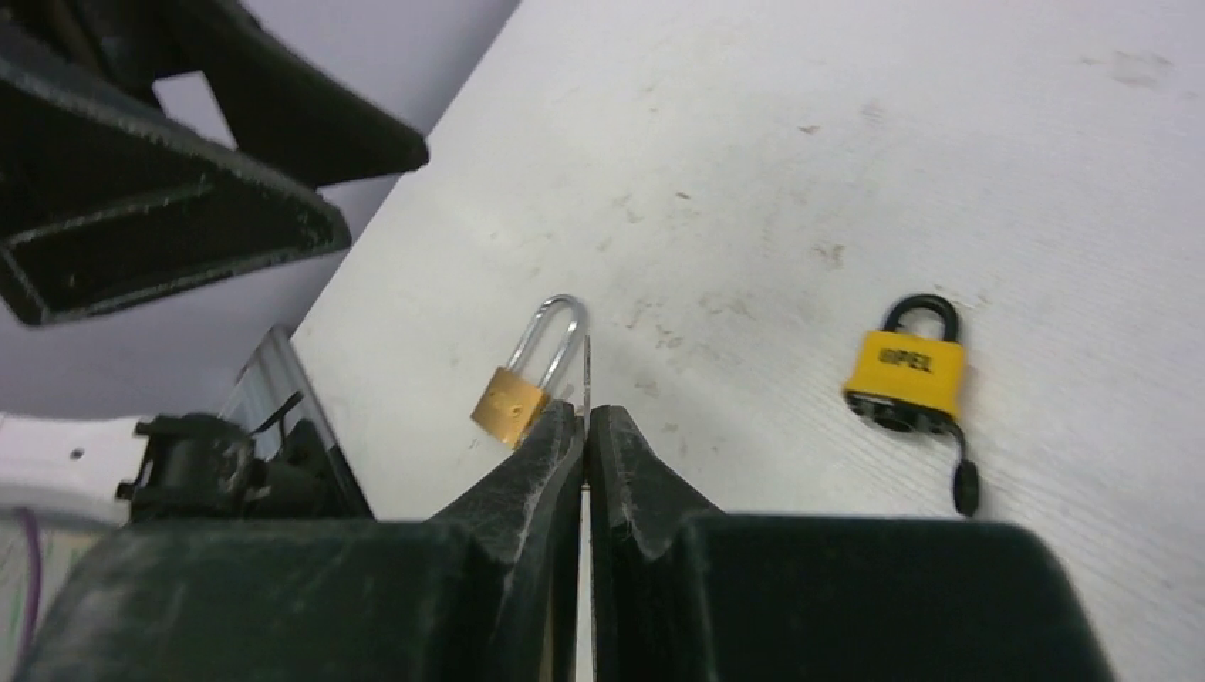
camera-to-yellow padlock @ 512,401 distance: 0.44 m
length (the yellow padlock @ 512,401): 0.11 m
